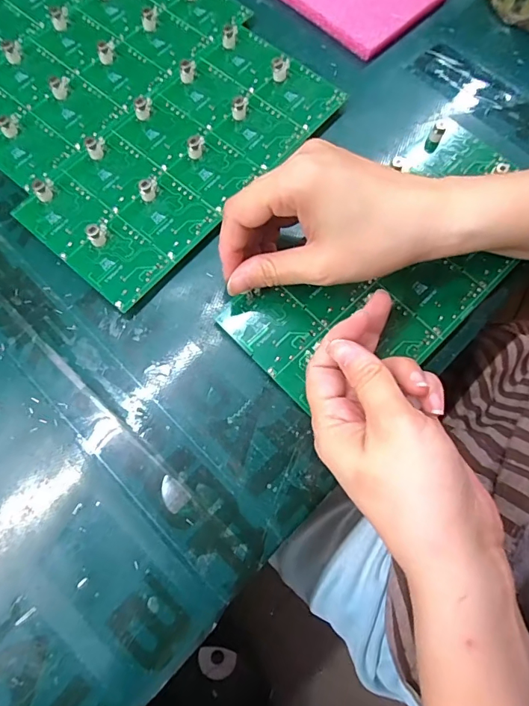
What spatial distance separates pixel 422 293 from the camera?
0.279m

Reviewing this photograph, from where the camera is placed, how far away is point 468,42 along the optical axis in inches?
14.12

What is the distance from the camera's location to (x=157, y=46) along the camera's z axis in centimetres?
32.9

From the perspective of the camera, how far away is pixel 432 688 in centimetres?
18.5

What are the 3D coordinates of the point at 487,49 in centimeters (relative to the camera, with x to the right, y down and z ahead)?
(17.9, -24.4, 35.6)

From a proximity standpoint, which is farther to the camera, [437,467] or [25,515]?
[25,515]

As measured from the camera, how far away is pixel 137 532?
236 mm

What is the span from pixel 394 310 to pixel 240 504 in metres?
0.150

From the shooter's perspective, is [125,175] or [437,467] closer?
[437,467]

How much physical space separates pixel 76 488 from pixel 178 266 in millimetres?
146

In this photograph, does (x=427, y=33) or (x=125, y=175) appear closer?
(x=125, y=175)

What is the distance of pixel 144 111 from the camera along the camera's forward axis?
30.5 cm

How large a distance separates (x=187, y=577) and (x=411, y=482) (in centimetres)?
13.1

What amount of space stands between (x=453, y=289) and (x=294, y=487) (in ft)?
0.520

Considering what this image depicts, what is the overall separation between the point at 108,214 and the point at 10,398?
5.18 inches

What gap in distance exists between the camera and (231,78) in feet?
1.060

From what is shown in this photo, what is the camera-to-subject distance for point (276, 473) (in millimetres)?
249

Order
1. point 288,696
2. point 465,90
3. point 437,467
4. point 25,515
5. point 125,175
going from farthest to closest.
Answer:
point 288,696, point 465,90, point 125,175, point 25,515, point 437,467

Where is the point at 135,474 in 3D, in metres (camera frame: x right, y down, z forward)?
(-0.073, 0.069, 0.245)

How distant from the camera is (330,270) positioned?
0.765ft

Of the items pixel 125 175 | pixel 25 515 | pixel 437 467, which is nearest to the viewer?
pixel 437 467

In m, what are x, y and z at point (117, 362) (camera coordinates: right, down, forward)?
(-0.090, 0.006, 0.264)

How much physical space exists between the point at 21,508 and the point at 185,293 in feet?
0.508
